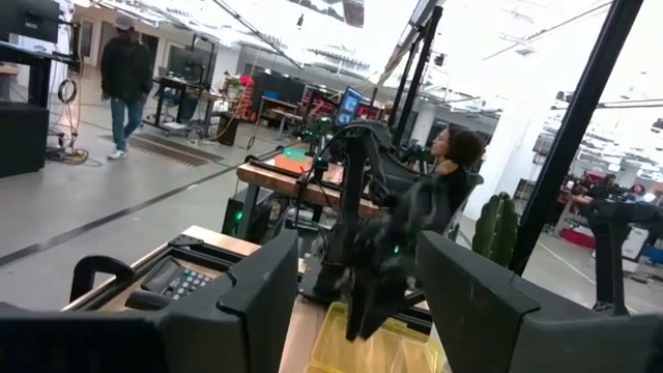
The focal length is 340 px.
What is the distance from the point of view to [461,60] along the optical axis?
4.824m

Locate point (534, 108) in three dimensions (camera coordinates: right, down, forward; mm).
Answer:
(2760, -1116, 4586)

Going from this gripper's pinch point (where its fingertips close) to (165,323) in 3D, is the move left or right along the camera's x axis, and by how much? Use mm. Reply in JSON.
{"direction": "left", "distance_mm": 28}

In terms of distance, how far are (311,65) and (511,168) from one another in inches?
133.46

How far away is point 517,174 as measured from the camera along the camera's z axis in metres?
4.767

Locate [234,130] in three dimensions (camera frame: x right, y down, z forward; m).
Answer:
(-1.677, -1.002, 5.673)

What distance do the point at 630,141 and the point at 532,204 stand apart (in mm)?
5434

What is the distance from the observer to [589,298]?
3.638 metres

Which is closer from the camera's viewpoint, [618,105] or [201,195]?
[201,195]

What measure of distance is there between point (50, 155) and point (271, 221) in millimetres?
2515

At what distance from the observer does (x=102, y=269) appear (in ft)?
1.983

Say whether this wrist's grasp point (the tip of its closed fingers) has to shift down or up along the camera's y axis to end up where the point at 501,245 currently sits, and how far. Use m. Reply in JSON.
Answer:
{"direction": "down", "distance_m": 0.078}

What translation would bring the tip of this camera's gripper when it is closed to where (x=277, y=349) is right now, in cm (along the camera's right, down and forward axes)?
(-2.3, 1.9, -3.1)

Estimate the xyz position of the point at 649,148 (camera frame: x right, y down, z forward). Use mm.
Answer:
(4268, -549, 4493)

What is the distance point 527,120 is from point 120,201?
501.5cm

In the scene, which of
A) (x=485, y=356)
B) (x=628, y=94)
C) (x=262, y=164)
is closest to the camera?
(x=485, y=356)

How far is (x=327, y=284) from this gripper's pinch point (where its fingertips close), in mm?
669

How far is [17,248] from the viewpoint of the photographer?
201.6 centimetres

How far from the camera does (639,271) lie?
15.786 feet

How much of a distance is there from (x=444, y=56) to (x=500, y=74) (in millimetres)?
823

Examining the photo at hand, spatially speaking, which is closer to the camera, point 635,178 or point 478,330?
point 478,330

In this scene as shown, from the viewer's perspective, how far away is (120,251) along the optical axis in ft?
7.508

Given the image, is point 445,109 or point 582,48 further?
point 445,109

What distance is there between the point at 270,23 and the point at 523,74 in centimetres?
379.6

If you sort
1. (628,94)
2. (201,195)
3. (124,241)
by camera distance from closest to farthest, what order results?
1. (124,241)
2. (201,195)
3. (628,94)

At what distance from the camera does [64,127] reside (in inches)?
140.64

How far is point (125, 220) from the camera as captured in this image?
2.709 m
